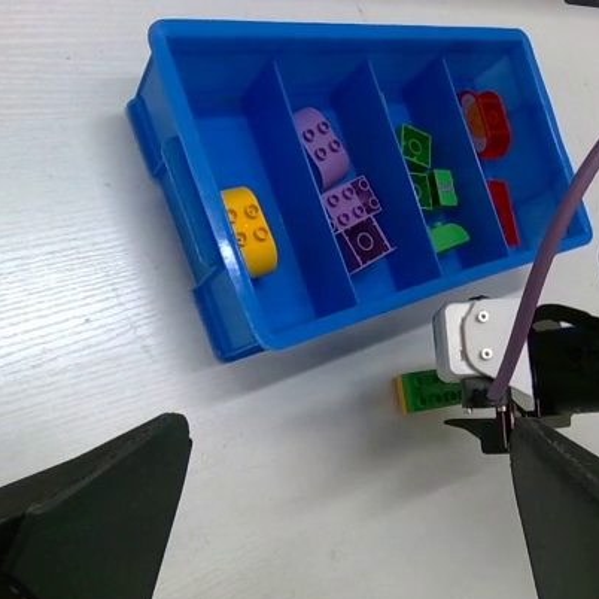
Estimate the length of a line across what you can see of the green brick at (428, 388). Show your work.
Actual size ≈ 3.0 cm
Edge pixels: (427, 372), (431, 409)
Apparent size = √((431 − 427)² + (409 − 372)²) = 37 px
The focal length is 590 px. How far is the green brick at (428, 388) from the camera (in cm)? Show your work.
Depth = focal length × actual size / apparent size = 590 × 3.0 / 37 = 47.8 cm
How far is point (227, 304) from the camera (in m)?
0.369
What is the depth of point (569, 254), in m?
0.640
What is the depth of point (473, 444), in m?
0.524
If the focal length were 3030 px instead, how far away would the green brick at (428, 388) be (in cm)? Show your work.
Depth = focal length × actual size / apparent size = 3030 × 3.0 / 37 = 245.7 cm
